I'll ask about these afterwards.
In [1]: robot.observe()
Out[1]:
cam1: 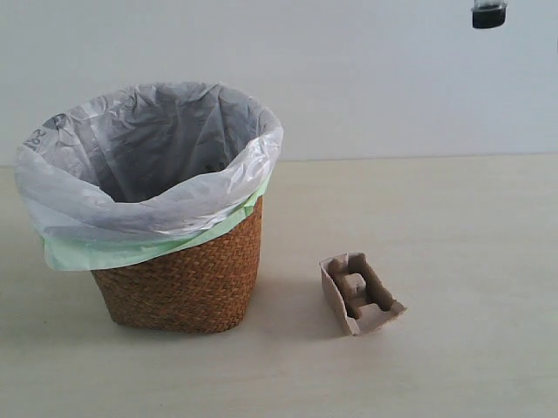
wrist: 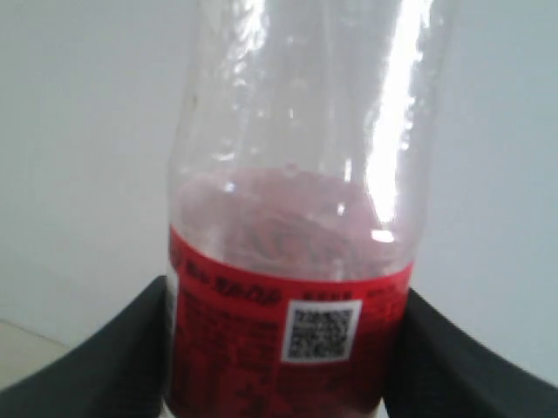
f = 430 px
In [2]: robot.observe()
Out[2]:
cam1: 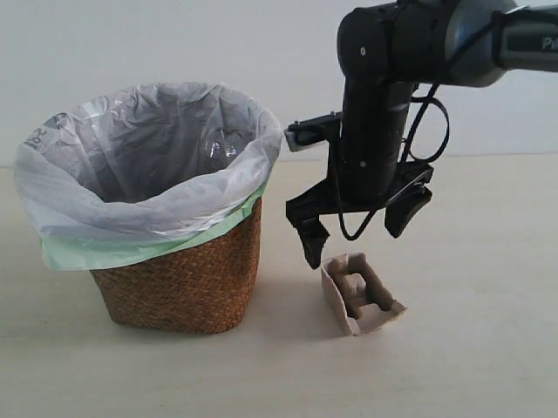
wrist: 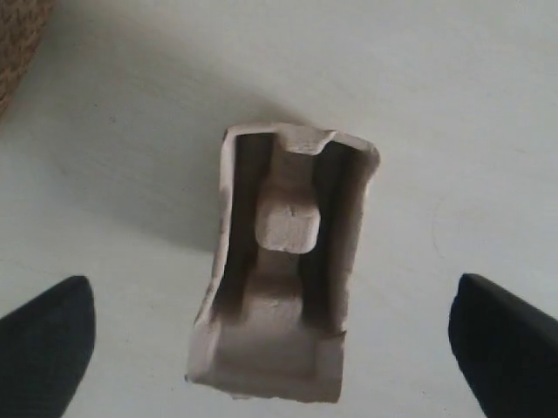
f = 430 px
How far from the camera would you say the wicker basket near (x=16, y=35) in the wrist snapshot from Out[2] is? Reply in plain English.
I'd say 16.6 cm.
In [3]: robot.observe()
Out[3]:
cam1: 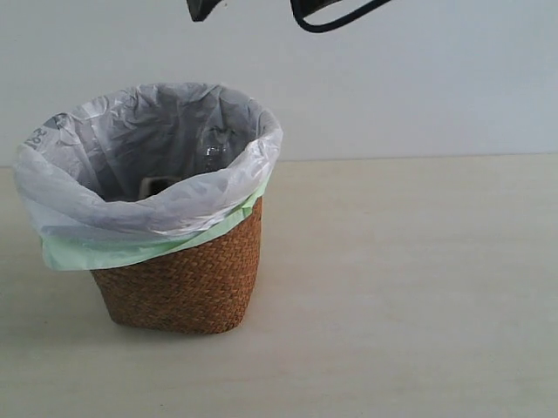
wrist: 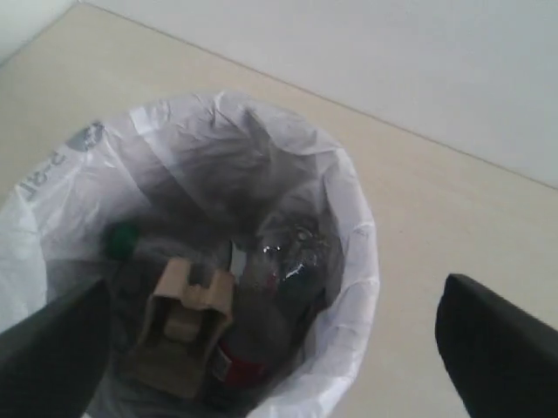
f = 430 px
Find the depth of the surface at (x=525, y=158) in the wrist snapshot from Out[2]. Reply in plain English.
That's 21.8 cm.
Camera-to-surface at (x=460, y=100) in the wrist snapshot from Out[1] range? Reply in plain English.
Maybe 30.8 cm.
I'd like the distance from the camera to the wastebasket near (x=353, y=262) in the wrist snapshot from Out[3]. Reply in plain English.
About 24.2 cm from the camera.
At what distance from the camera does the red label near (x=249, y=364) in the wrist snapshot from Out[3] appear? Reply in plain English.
34.9 cm, roughly.
